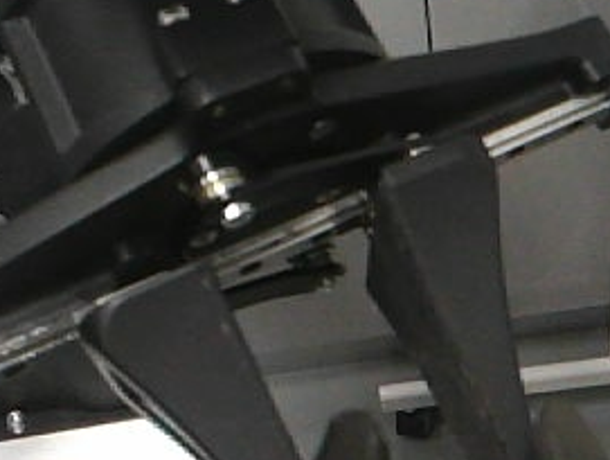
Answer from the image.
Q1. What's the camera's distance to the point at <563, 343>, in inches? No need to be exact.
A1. 48 inches.

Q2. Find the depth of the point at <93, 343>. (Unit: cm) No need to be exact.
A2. The depth is 18 centimeters.

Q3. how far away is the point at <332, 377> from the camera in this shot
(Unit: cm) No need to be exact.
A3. The camera is 133 centimeters from the point at <332, 377>.

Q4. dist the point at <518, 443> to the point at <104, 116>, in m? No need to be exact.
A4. Just about 0.09 meters.

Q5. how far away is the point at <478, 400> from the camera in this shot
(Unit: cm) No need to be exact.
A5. Maybe 18 centimeters.

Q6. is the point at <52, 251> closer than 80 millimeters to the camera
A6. no

